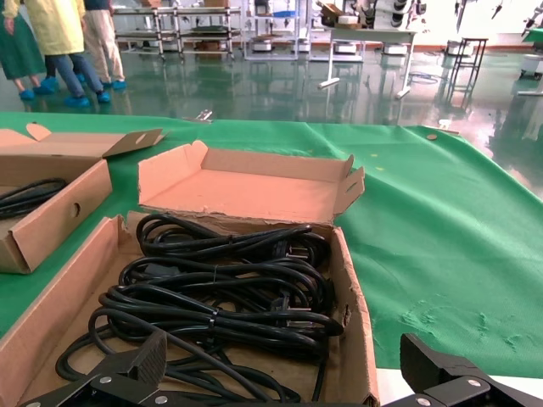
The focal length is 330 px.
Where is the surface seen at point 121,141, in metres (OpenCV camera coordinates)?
(-0.221, -0.093, 0.483)

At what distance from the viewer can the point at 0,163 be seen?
0.476m

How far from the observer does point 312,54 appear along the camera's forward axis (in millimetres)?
4571

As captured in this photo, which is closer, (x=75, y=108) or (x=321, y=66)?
(x=75, y=108)

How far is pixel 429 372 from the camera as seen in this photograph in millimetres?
116

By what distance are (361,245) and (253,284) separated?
0.484ft

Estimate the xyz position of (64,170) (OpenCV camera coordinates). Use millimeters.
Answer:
(-298, -49, 471)

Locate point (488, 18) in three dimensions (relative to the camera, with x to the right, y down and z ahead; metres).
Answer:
(2.469, -2.147, 3.773)

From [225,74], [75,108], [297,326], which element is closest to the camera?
[297,326]

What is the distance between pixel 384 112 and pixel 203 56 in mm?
3207

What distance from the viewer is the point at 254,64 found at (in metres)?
4.404

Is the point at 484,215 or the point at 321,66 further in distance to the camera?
the point at 321,66

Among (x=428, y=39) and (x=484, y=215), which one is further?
(x=428, y=39)

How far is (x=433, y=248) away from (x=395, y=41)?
3026mm

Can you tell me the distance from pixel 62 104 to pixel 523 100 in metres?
4.464

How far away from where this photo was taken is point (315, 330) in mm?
243

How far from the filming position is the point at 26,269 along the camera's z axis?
338 mm

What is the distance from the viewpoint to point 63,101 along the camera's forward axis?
3.366 meters

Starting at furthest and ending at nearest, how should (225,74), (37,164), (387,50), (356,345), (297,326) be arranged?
(387,50) > (225,74) > (37,164) > (297,326) > (356,345)

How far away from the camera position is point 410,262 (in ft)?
1.168

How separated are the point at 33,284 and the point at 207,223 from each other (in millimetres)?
182

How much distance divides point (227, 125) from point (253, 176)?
0.250 meters

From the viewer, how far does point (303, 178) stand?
50.8 cm
